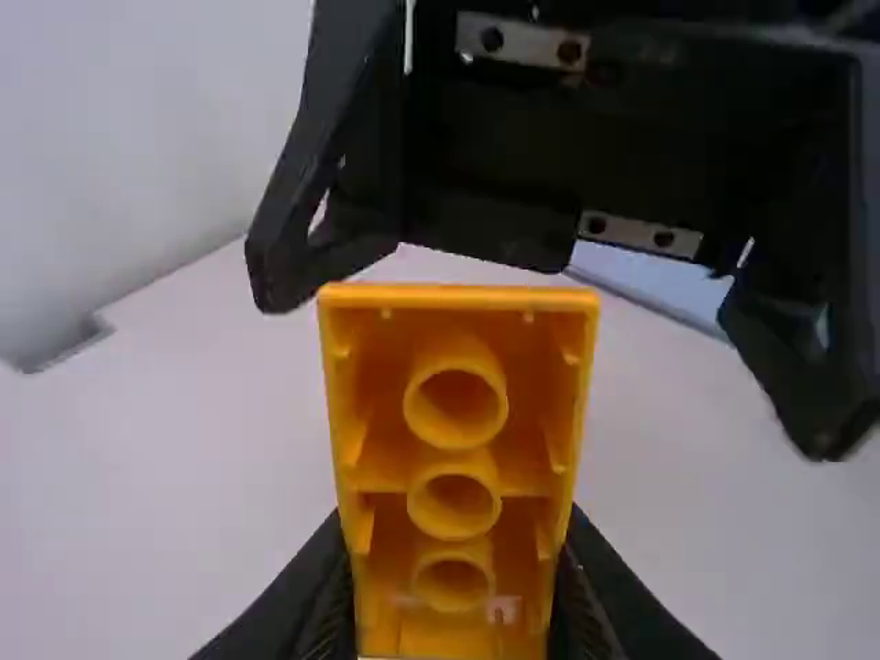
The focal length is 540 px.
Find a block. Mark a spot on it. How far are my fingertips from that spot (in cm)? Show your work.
Where the fingertips would meet: pixel (454, 530), depth: about 9.5 cm
Block: pixel (457, 384), depth: about 7.6 cm
Ahead = object depth - fingertip depth = 7.6 - 9.5 = -1.9 cm
Right of the fingertips: about 0.0 cm
Down from the fingertips: about -2.8 cm
Total distance = sqrt(ahead^2 + right^2 + down^2) = sqrt((-1.9)^2 + 0.0^2 + (-2.8)^2) = 3.4 cm
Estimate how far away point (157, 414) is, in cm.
36.3
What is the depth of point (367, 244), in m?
0.139
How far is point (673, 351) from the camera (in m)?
0.494
